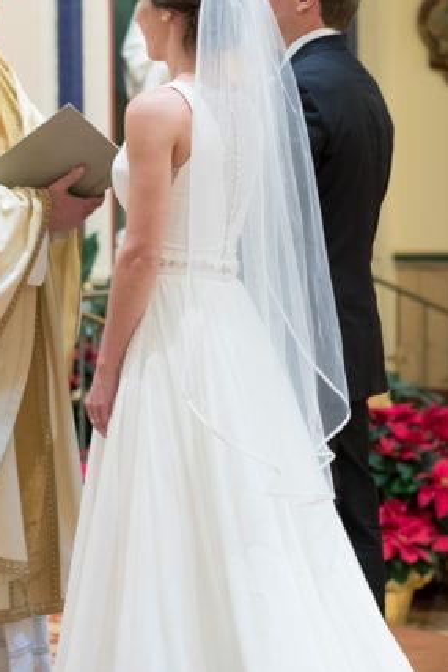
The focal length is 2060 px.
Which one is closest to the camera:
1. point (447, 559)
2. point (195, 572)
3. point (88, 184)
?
point (195, 572)

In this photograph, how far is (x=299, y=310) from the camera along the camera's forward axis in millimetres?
4017

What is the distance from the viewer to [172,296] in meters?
3.97

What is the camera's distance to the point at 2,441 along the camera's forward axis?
15.2ft

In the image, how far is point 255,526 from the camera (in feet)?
12.7

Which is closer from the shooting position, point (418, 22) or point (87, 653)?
point (87, 653)

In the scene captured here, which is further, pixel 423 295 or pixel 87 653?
pixel 423 295

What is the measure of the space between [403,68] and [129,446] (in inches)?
381

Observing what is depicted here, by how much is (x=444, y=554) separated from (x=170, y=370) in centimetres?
396

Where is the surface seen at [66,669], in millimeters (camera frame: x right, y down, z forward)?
(-300, 635, 3922)

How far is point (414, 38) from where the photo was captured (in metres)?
13.3

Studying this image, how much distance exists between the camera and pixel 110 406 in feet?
13.2

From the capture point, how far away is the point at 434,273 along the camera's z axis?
43.6 ft

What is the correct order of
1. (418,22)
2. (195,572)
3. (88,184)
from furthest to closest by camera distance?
(418,22)
(88,184)
(195,572)

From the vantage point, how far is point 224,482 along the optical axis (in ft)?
12.7

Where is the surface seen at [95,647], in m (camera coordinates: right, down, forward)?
(-0.25, 0.59, 3.92)

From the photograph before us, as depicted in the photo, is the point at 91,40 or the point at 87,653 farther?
the point at 91,40

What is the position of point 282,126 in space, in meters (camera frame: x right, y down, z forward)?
(0.11, -0.40, 3.98)

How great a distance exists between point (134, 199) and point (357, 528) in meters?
1.19

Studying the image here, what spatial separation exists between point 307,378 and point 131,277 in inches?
16.1

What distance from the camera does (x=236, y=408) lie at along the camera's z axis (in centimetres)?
391

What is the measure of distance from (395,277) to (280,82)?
946 centimetres

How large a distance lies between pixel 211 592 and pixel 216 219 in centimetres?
71
